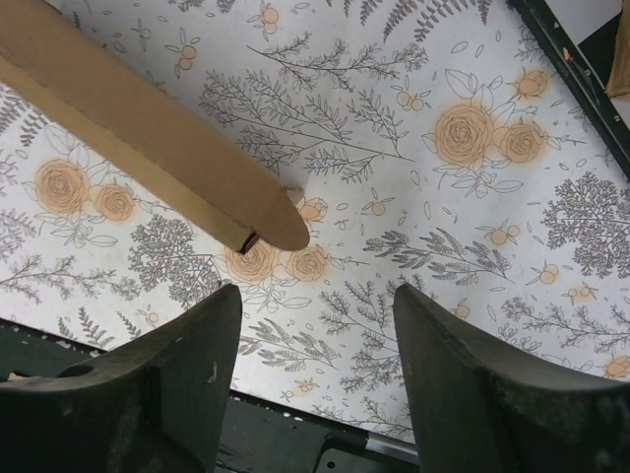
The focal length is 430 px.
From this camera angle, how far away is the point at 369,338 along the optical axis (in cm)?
32.1

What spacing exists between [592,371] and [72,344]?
15.79 inches

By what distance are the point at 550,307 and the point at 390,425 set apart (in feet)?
0.496

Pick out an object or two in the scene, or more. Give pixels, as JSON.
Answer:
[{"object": "paper box", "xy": [115, 128]}]

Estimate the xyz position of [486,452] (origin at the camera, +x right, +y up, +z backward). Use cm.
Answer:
(2.7, -3.4, -6.5)

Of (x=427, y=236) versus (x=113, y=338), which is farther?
(x=113, y=338)

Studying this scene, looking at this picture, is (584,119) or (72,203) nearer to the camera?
(584,119)

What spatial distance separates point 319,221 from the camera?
308mm

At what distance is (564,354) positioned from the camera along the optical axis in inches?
12.48

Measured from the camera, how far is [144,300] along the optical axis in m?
0.322

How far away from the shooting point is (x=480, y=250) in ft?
1.007

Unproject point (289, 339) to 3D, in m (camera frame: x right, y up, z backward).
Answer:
(-0.019, -0.078, -0.323)

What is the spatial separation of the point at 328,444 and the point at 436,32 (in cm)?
31.3

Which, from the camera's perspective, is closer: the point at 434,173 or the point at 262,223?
the point at 262,223

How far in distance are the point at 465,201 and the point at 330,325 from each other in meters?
0.134

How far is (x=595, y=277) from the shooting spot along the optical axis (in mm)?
307

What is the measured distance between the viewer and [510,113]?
29.1 centimetres

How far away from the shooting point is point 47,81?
167mm
